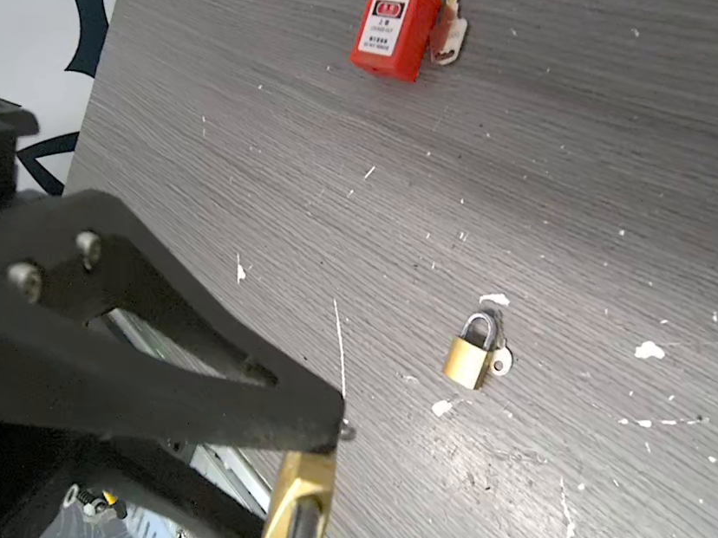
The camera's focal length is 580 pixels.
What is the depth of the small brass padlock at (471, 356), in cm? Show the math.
Actual size ≈ 3.9 cm
Endpoints: (458, 383), (495, 310)
Size in pixels = sqrt((495 - 458)^2 + (383 - 310)^2) = 82 px
Depth = focal length * actual size / size in pixels = 580 * 3.9 / 82 = 27.6 cm
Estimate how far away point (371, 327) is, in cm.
34.3
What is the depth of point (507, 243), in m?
0.291
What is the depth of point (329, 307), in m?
0.366
